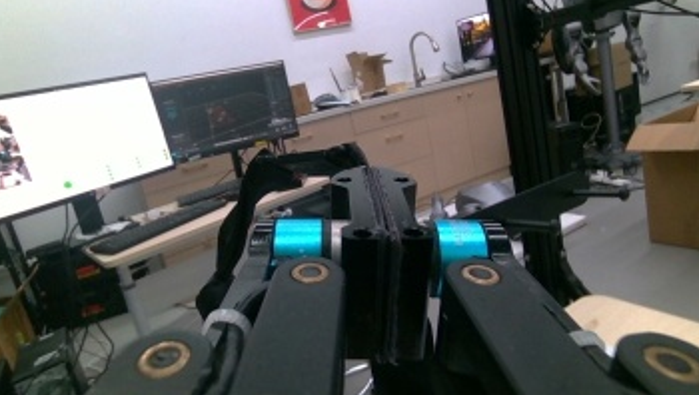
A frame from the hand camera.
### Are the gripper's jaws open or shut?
The gripper's jaws are shut.

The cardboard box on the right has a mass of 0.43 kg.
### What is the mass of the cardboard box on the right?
0.43 kg

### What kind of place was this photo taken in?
An indoor lab or workshop

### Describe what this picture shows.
A black robot gripper with bright blue parts is in front of a room with two monitors on a desk, a long counter with wooden cabinets and a faucet, and a cardboard box on the right.

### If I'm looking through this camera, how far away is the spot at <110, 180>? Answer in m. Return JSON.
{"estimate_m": 1.42}

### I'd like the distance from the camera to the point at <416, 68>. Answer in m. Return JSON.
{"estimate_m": 3.45}

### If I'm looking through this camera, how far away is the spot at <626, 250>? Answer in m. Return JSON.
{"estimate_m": 2.00}

